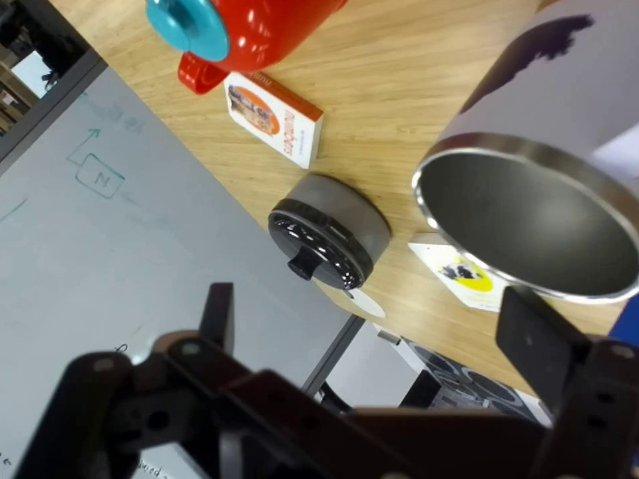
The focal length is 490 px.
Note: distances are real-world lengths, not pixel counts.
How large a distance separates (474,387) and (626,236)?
3.291 feet

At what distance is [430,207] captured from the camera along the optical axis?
0.231 meters

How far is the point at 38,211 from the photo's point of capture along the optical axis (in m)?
1.090

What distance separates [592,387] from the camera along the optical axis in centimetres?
10.0

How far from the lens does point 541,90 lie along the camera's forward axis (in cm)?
17.9

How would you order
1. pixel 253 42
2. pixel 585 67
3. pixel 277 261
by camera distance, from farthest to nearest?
pixel 277 261
pixel 253 42
pixel 585 67

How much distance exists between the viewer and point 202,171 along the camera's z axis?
1.278 metres

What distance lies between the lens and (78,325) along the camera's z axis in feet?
3.761

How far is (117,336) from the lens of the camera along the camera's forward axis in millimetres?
1193

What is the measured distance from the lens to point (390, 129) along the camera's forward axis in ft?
1.234

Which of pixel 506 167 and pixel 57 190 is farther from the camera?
pixel 57 190

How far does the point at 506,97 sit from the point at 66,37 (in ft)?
13.548

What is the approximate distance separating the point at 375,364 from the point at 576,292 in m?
1.277

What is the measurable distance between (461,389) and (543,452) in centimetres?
119.8

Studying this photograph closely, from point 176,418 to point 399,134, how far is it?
303 mm

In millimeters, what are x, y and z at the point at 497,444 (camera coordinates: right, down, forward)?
(32, 37, 91)

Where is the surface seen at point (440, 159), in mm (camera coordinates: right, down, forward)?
(46, -31, 193)

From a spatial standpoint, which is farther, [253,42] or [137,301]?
[137,301]

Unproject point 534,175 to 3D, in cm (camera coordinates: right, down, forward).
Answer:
(7.9, -2.4, 18.9)

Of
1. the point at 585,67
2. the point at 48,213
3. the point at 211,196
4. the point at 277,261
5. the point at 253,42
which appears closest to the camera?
the point at 585,67

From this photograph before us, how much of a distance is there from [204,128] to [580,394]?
591 mm

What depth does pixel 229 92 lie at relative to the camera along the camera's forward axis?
0.460 meters

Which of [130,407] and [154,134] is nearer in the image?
[130,407]
